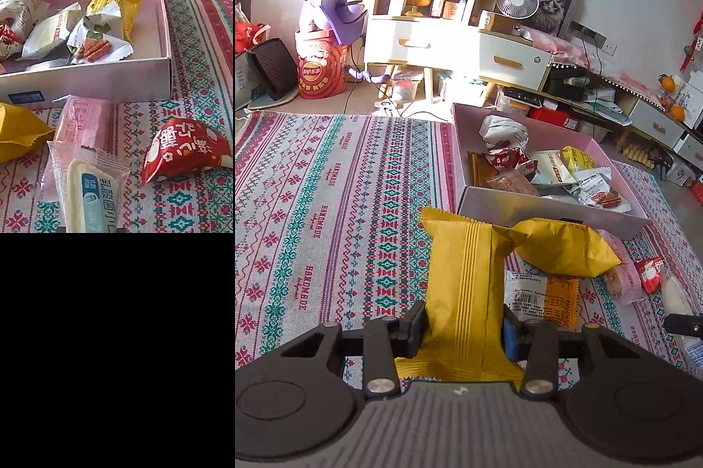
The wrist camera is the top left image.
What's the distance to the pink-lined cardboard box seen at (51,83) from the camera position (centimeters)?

25.4 centimeters

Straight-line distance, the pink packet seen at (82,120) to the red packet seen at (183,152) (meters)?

0.078 meters

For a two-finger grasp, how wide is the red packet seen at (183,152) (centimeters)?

3.9 centimeters

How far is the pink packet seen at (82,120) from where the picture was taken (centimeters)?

23.3 centimeters

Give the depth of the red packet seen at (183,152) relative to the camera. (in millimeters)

196 millimeters

